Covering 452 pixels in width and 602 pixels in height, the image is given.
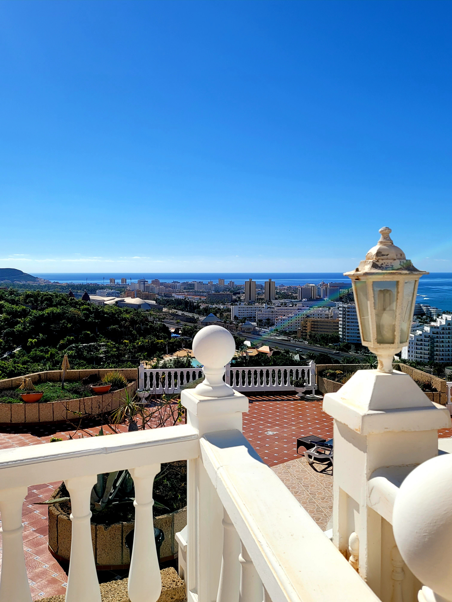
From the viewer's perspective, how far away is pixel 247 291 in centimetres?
3791

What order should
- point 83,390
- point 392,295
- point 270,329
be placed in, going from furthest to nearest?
point 270,329 > point 83,390 > point 392,295

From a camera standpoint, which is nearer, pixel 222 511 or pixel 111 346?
pixel 222 511

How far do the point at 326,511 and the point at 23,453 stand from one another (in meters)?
3.75

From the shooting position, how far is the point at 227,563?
1.08 m

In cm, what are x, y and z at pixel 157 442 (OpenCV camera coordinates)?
(-25, 52, 133)

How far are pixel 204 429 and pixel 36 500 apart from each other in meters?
4.01

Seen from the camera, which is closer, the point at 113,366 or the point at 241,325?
the point at 113,366

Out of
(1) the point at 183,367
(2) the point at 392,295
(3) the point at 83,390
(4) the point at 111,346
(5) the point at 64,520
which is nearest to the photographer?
(2) the point at 392,295

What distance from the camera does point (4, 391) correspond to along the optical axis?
8141 millimetres

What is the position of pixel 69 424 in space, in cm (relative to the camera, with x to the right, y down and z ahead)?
(-320, 252, 735)

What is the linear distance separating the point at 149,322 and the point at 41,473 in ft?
62.5

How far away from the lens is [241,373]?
9875 millimetres

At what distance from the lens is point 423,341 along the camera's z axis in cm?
1280

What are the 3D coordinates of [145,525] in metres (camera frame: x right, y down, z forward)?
(-0.30, 0.83, 1.32)

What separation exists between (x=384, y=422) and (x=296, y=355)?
12.6 m

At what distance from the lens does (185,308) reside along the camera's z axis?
33688 millimetres

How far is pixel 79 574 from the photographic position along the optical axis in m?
1.21

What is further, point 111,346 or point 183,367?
point 111,346

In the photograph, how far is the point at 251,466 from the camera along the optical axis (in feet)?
3.55

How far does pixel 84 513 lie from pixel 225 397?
0.62 meters

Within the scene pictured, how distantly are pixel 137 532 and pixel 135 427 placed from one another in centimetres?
287

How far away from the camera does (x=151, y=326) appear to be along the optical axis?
18844 mm
